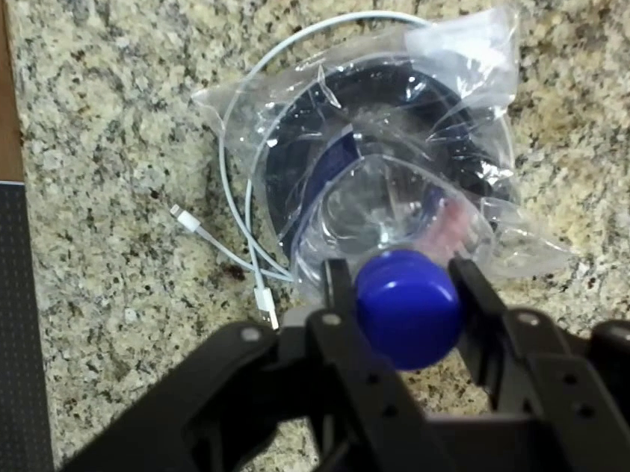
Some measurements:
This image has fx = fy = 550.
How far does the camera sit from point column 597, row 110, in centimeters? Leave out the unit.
29.9

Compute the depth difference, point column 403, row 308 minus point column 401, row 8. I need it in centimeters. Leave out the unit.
-14.3

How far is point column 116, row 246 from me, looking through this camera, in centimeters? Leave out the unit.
33.3

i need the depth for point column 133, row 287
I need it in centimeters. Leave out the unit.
34.0

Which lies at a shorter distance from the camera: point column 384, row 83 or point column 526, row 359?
point column 526, row 359

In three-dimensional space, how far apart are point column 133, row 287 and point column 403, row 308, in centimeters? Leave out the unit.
24.0

